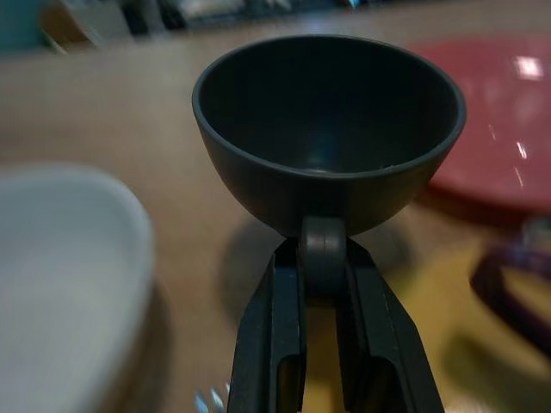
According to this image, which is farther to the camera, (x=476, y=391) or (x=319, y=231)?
(x=476, y=391)

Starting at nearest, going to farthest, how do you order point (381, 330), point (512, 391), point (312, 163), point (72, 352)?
point (381, 330) < point (512, 391) < point (72, 352) < point (312, 163)

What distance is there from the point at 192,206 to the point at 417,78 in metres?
0.13

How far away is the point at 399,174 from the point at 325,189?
1.9cm

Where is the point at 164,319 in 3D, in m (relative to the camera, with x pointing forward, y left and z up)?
(0.152, 0.048, -0.051)

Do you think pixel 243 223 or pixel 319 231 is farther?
pixel 243 223

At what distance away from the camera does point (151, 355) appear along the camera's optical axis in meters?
0.14

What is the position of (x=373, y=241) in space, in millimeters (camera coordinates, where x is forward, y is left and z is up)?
(167, -47, -18)

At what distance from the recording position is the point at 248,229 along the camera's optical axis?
186mm

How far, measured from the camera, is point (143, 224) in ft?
0.46

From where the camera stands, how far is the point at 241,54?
0.14 meters

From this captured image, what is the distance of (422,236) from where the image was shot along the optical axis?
0.17 m

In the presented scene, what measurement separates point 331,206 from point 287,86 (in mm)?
85

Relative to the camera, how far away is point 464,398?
108mm

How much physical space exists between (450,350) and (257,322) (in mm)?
81

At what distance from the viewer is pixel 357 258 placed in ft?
0.29

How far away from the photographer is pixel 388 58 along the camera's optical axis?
142mm

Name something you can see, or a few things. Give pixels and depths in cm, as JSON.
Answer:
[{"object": "cup", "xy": [327, 129], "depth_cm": 16.6}]
